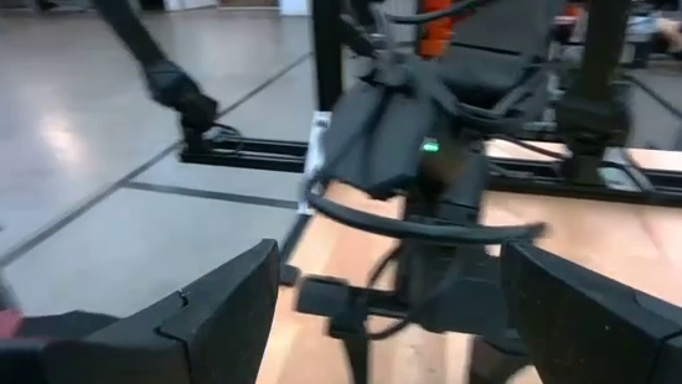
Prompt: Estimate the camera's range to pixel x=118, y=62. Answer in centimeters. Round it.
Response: 460 cm.

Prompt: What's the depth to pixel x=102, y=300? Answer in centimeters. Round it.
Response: 156 cm.

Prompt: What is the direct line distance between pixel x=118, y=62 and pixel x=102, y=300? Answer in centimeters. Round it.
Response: 394 cm.

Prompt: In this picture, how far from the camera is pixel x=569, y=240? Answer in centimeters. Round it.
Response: 48 cm.

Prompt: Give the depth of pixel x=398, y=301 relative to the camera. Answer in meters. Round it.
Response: 0.26 m.

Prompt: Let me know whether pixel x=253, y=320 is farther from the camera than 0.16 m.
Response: Nope.

